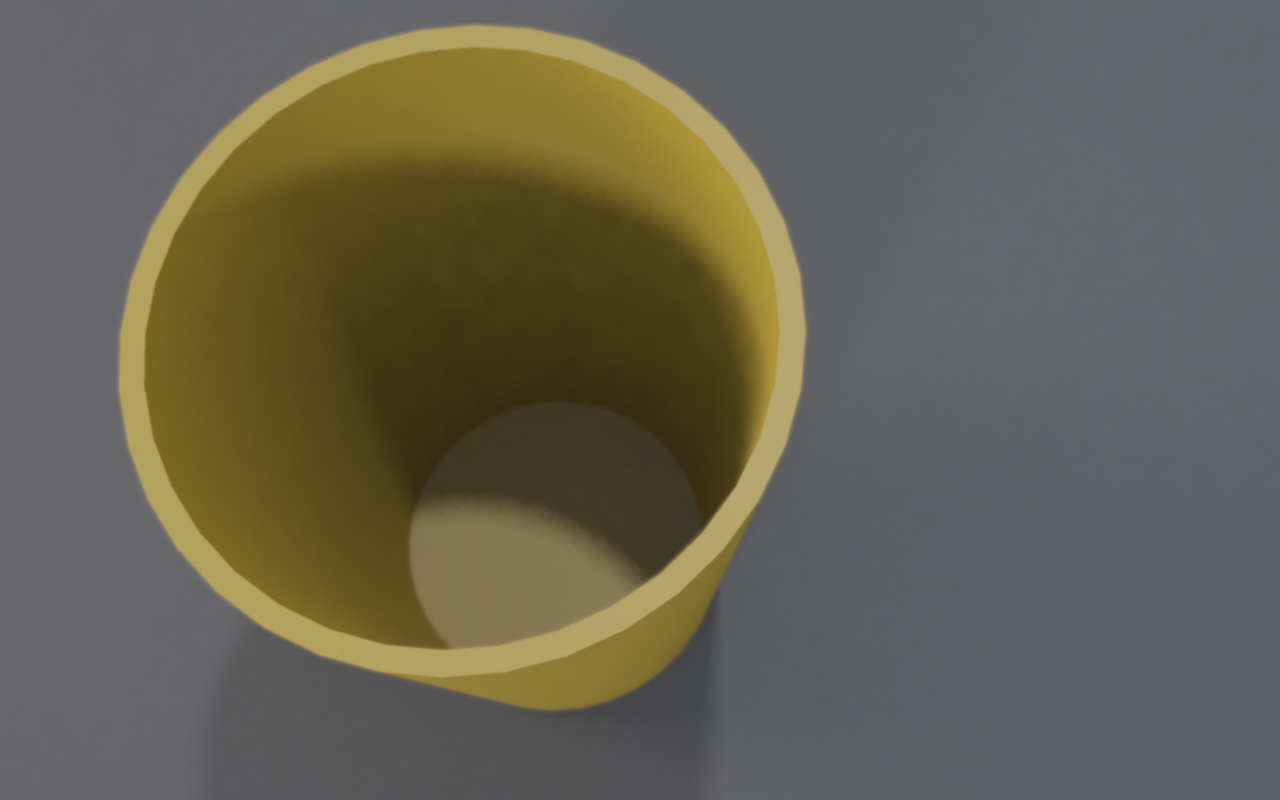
Q: depth check: the spot at pixel (452, 42) beyond the spot at pixel (755, 128)? (yes/no)
A: no
Q: What's the z-distance of the spot at pixel (1246, 483) from the camera? Measure in mm. Just the number.
A: 310
Q: Tell me the distance from the camera to the cup near (467, 362). Measure in mm. Just the number.
A: 297
